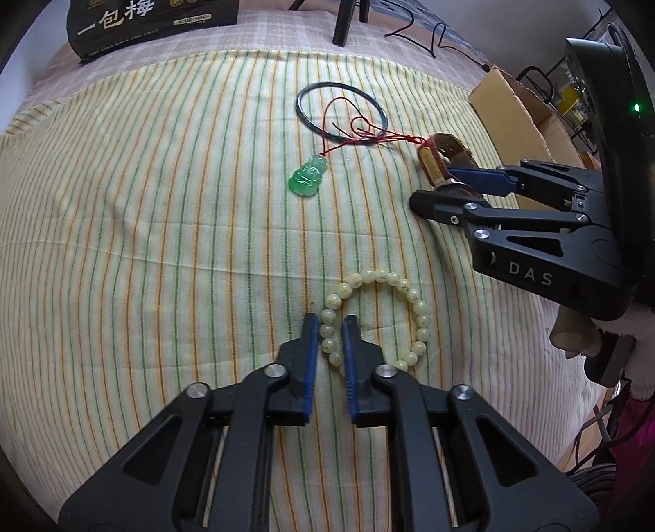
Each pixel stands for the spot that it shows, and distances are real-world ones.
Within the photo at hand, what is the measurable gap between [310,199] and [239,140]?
0.195ft

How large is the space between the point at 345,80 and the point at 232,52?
0.109 m

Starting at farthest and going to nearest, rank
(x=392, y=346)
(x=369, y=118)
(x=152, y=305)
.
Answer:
(x=369, y=118), (x=392, y=346), (x=152, y=305)

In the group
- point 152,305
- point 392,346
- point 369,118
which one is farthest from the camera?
point 369,118

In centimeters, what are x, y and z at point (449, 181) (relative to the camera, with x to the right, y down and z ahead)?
(7.7, -4.9, 14.3)

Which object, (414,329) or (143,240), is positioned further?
(414,329)

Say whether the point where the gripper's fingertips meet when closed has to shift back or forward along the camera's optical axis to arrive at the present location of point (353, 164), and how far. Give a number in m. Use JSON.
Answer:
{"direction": "forward", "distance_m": 0.020}

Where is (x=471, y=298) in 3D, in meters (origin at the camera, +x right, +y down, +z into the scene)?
(0.093, 0.026, 0.144)

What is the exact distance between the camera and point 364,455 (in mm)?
102

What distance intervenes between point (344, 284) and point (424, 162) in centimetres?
10.0

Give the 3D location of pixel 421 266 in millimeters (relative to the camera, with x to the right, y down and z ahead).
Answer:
(55, 4, 140)

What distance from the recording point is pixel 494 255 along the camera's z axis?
8.3 centimetres

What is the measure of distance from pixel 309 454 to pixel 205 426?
0.073m

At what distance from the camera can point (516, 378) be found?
0.138 metres

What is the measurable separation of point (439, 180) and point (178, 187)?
0.158 metres

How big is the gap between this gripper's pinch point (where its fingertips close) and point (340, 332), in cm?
1.4

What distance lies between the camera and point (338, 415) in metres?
0.107

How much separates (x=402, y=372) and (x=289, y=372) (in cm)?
3.7

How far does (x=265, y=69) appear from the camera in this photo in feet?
0.529

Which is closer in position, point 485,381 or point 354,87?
point 485,381

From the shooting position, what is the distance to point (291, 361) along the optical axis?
0.271 ft

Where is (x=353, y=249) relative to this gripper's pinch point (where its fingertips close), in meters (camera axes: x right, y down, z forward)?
(0.014, -0.040, 0.002)

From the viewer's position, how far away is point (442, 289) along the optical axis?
0.139 meters

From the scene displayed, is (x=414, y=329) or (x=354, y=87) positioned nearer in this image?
(x=414, y=329)

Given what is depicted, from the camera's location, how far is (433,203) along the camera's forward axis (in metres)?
0.138

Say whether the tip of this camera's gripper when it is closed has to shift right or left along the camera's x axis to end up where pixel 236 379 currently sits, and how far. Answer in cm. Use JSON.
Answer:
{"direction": "left", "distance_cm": 4.2}

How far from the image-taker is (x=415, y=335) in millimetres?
127
